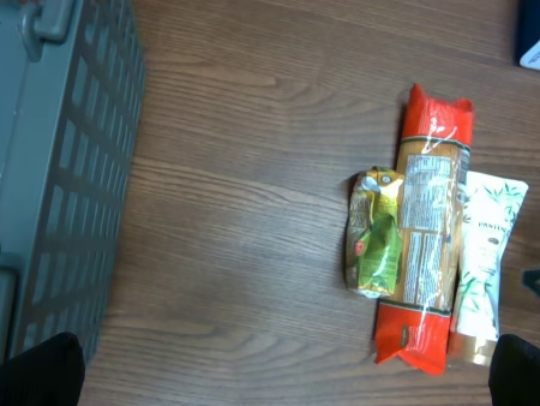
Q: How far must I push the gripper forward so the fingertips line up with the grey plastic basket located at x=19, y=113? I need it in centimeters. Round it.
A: 11 centimeters forward.
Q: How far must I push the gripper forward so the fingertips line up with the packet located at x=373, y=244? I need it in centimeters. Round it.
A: 27 centimeters forward.
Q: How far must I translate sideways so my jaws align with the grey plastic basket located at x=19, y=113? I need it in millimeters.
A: Estimate: 122 millimeters to the left.
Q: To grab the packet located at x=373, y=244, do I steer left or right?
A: The packet located at x=373, y=244? right.
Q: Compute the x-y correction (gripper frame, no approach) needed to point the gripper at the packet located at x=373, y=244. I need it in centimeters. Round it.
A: You'd move 9 centimeters to the right and 12 centimeters down.
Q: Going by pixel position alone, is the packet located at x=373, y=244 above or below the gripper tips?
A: In the picture, the packet located at x=373, y=244 is above the gripper tips.
